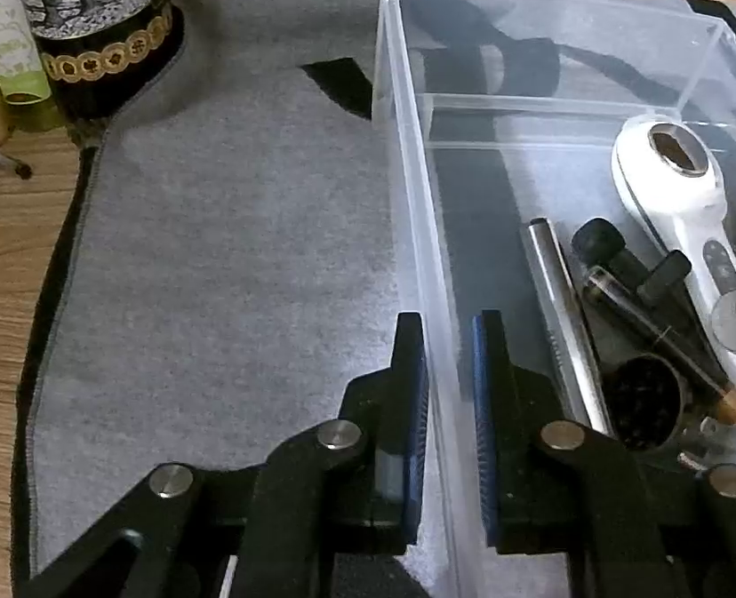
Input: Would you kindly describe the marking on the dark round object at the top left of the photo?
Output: It has a gold-coloured band with a repeating row of ornate round motifs.
Input: Work out how far the spot at pixel (140, 371) is from the spot near (564, 311).
Output: 152 millimeters.
Input: What depth does the camera see the spot at pixel (56, 335) at?
Output: 192 millimeters.
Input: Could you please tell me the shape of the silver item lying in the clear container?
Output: It is a long, slim cylinder.
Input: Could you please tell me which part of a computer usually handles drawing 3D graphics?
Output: The graphics processor (GPU)
Input: Let me check the distance from the spot at pixel (56, 335) to the spot at pixel (454, 99).
Output: 199 millimeters.
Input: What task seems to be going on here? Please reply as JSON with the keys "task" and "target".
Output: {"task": "gripping or moving a container by its side wall", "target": "clear plastic container"}
